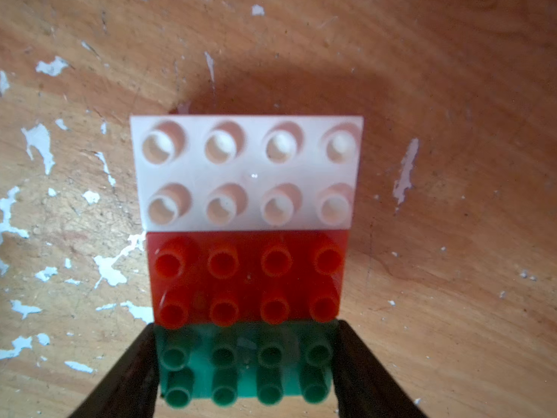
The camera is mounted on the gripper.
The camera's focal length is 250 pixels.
the white studded plastic brick at [231, 173] approach depth from the jaw tips = 0.6 centimeters
finger-to-dark green lego brick at [261, 360] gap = 1.3 centimeters
lateral and vertical end effector move to the white studded plastic brick at [231, 173] = left: 0.6 centimeters and up: 5.9 centimeters
end effector lateral offset to the red studded plastic brick at [208, 293] = left: 1.3 centimeters
